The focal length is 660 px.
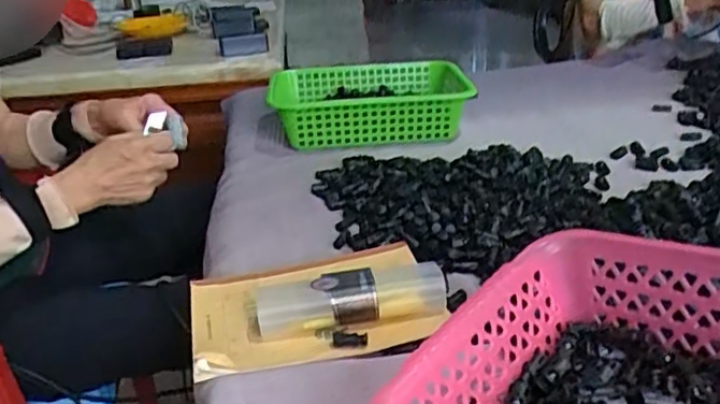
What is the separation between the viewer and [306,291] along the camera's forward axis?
543 mm

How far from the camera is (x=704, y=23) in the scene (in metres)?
1.36

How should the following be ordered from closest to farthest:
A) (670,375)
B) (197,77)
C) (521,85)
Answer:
1. (670,375)
2. (521,85)
3. (197,77)

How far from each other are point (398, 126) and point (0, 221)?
514 mm

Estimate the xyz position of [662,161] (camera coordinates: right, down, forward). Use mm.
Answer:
(394, -52, 857)

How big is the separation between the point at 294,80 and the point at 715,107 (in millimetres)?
656

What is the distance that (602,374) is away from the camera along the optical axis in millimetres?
404

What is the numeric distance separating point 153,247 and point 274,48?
1.07 m

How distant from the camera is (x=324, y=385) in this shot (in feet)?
1.55

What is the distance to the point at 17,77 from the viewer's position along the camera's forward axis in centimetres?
165.6

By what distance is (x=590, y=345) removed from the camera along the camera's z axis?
432mm

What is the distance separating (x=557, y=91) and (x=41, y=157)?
0.83m

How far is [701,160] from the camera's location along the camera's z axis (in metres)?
0.85

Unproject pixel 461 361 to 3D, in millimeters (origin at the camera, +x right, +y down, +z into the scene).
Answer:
(61, 95, 394)

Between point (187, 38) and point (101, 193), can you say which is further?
point (187, 38)

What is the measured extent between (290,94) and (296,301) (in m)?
0.57

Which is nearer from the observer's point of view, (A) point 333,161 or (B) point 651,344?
(B) point 651,344

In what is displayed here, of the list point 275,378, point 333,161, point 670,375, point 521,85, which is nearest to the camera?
point 670,375

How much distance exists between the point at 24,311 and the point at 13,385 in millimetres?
85

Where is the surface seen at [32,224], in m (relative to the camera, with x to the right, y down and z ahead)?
(-0.362, 0.024, 0.729)

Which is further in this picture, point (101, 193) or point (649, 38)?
point (649, 38)

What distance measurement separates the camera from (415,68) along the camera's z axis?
1.07 meters

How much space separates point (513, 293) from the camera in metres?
0.43
